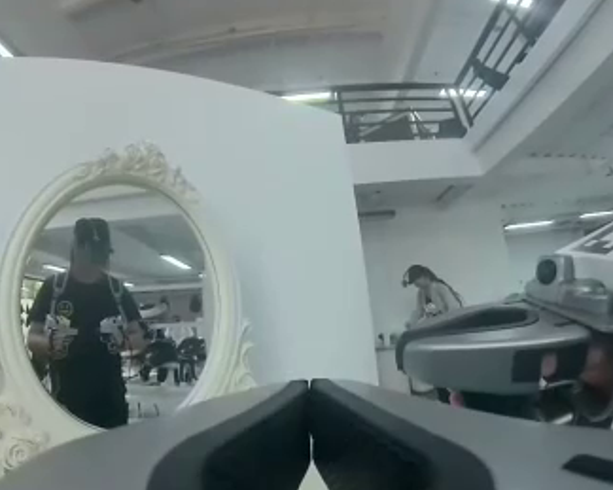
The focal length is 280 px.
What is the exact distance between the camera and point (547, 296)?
14.6cm

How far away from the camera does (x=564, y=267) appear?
0.478 ft

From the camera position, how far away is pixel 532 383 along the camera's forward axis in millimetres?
94

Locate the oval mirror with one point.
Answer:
(93,316)

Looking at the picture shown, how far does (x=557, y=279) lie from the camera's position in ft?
0.483
